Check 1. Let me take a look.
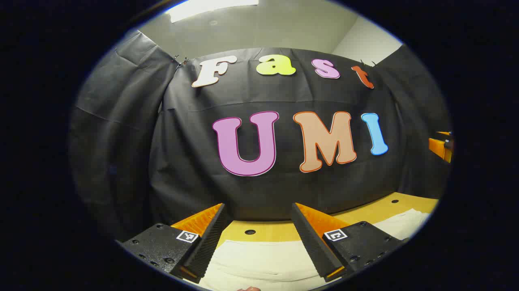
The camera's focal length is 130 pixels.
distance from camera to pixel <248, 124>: 57.6 cm
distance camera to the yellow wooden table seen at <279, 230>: 50.8 cm
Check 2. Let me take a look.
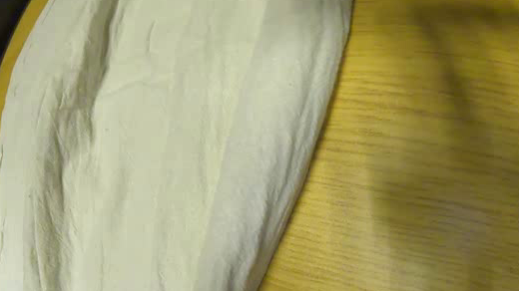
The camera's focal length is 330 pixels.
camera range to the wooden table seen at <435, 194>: 9.5 cm
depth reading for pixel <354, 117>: 11.4 cm
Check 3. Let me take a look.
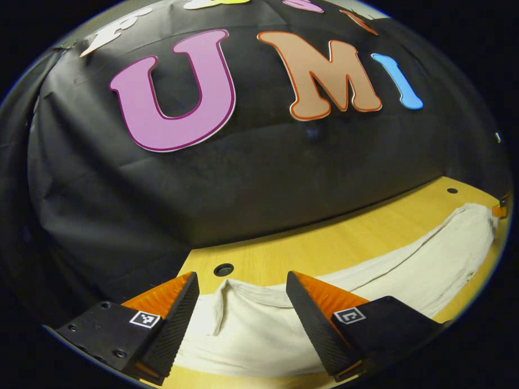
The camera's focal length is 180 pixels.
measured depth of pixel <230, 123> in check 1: 57.8 cm
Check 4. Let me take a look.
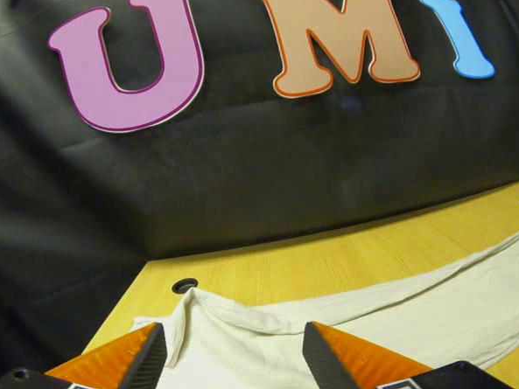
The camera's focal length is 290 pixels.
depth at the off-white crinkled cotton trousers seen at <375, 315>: 31.0 cm
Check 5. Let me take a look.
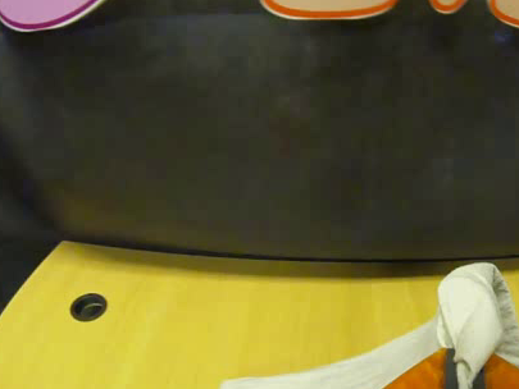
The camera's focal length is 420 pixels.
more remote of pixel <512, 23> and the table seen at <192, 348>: The table seen at <192, 348>
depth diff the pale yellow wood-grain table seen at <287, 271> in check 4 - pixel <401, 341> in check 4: 24.0 cm
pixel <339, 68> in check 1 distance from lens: 62.6 cm
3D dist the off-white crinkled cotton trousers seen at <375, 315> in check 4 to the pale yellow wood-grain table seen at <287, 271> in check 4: 20.9 cm
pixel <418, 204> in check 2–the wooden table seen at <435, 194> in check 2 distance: 0.7 cm
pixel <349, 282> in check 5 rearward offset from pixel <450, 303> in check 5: 32.8 cm
